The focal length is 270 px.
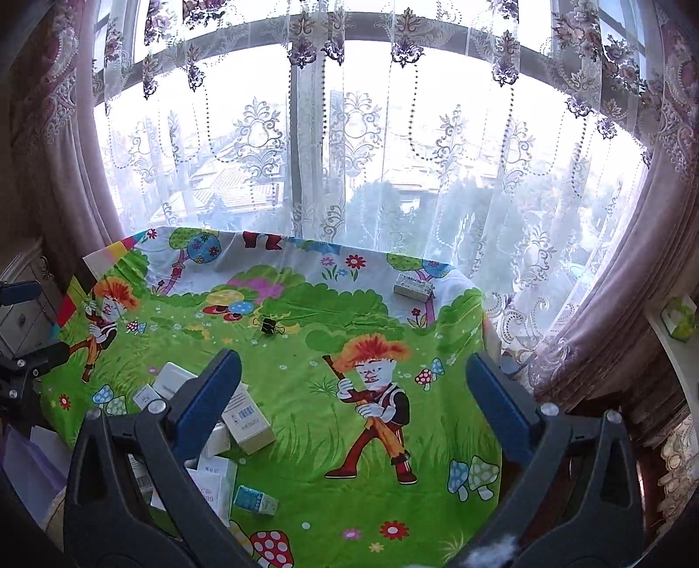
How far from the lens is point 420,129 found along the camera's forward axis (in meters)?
0.467

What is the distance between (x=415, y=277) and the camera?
1.870 ft

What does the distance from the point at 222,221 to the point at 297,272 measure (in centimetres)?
29.8

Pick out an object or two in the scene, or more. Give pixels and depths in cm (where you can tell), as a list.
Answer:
- binder clip (269, 326): 46.2 cm
- teal-printed box (257, 500)

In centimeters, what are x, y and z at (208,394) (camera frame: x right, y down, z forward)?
(-5.3, 4.6, 8.1)

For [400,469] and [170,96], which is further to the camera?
[170,96]

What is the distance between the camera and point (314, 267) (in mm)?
581

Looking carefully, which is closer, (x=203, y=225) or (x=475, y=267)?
(x=475, y=267)

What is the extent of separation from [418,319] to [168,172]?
728 mm

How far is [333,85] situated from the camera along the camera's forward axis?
0.439 m

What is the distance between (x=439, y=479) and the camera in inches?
10.08

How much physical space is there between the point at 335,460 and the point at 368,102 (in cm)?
60.5

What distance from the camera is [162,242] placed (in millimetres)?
596

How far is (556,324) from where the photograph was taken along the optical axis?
74.4 centimetres

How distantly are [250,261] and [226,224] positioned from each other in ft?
0.566

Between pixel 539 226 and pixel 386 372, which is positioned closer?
pixel 386 372

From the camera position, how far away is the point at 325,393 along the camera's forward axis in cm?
37.7

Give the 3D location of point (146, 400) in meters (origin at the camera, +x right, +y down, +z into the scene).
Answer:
(-0.307, 0.192, 0.272)
